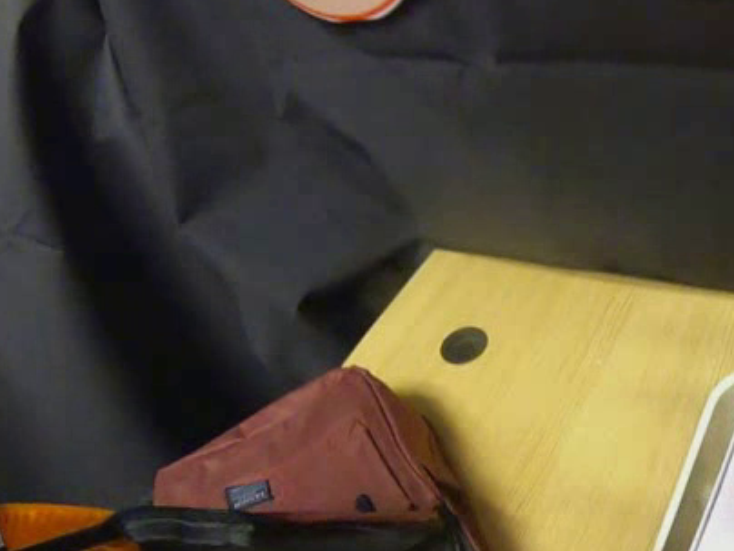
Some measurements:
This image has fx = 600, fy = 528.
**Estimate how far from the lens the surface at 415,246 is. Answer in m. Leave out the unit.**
0.816

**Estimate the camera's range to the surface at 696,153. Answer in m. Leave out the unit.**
0.383

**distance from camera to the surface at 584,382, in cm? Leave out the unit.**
52.6

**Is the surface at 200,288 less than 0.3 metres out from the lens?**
no

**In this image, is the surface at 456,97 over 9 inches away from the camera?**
yes

